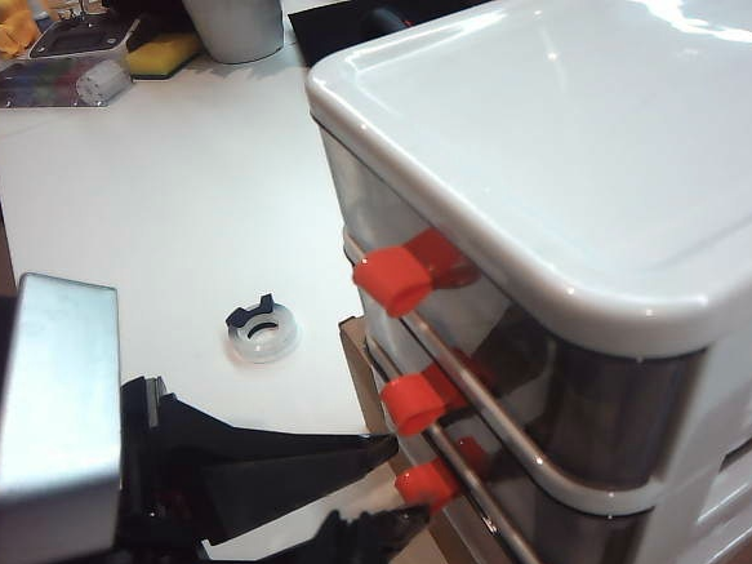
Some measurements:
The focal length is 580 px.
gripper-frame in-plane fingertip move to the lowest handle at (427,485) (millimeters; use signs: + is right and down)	(+15, +73)
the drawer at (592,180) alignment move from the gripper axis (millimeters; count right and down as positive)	(+41, -46)
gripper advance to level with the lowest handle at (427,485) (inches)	3
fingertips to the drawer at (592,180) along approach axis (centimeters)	4
